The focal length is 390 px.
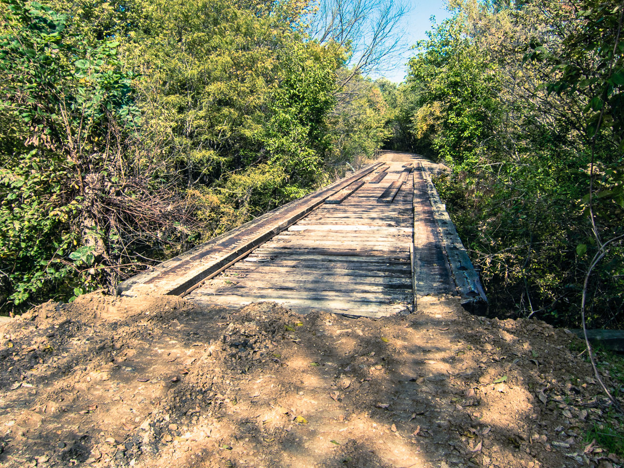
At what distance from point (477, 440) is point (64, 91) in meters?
5.61

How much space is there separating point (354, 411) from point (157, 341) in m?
1.53

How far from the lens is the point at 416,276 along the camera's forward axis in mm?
3855

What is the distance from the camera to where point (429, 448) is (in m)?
1.88

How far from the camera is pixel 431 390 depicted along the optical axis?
228 cm

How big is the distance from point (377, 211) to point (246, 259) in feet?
12.6

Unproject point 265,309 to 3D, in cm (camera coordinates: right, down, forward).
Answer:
(-39, 62, 322)

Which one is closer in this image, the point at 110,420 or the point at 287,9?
the point at 110,420

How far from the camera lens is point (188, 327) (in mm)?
3048

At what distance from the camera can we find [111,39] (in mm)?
5537

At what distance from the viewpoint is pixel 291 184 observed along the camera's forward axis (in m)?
18.5

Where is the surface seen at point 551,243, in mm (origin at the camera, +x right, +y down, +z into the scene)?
(3516, 137, 5741)

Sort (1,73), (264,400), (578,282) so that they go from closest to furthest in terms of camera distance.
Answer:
1. (264,400)
2. (578,282)
3. (1,73)

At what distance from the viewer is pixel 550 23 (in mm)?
6949

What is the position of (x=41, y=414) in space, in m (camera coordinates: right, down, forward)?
(-1.42, 0.94, 2.04)

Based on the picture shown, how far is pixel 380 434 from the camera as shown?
6.47 feet

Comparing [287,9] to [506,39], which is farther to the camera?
[287,9]

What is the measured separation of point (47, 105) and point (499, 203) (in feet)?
23.0

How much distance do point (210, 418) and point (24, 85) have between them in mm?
4781

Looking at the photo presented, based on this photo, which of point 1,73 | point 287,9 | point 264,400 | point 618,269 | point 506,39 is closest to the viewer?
point 264,400

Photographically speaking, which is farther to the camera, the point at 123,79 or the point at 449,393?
the point at 123,79

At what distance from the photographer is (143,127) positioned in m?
7.19

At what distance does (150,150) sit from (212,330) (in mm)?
4747
